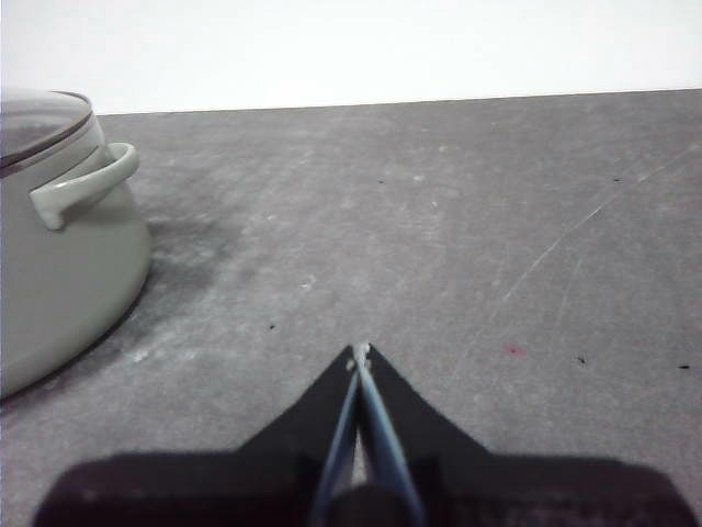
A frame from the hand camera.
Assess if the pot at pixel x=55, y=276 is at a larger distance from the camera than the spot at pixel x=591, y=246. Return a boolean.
false
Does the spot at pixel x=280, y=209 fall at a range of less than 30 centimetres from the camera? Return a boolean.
false
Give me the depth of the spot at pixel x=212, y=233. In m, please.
0.465 metres
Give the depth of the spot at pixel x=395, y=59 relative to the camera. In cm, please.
72.5 centimetres
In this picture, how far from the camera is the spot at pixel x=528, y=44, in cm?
67.2 centimetres
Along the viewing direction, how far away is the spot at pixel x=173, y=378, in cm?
30.9 centimetres
